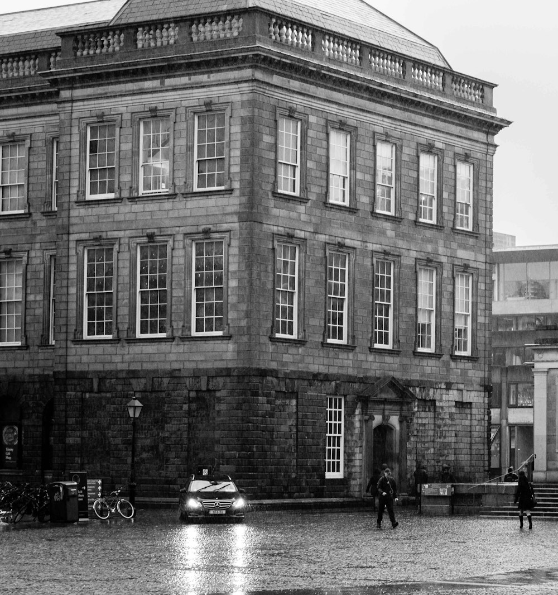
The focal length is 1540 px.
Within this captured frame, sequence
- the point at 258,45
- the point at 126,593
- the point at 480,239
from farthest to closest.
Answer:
the point at 480,239
the point at 258,45
the point at 126,593

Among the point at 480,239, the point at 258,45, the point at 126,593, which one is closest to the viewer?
the point at 126,593

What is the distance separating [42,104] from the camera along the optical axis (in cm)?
5628

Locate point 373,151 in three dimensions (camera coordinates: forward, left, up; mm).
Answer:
(55625, -3393, 5276)

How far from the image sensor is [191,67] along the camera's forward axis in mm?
51312

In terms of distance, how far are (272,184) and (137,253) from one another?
5.20 meters

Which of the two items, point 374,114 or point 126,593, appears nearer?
point 126,593

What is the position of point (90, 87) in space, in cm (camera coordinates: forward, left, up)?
(5338, 654, 725)

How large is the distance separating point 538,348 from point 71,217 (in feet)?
56.0

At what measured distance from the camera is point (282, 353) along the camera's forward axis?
168ft

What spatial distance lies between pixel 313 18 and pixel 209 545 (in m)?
27.0

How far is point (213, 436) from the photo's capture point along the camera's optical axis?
49.8 m

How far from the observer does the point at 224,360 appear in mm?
50094

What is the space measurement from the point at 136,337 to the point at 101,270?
2837 mm

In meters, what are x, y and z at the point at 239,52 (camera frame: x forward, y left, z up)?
(50.28, 1.30, 7.97)

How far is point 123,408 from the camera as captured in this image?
170ft

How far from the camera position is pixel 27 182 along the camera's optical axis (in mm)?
56406

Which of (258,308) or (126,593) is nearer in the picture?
(126,593)

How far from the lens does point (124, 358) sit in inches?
2047

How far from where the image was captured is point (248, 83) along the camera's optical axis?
50469 millimetres

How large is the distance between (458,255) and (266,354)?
12.3 m

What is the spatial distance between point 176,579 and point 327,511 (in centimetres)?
2609

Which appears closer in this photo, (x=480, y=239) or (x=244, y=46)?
(x=244, y=46)
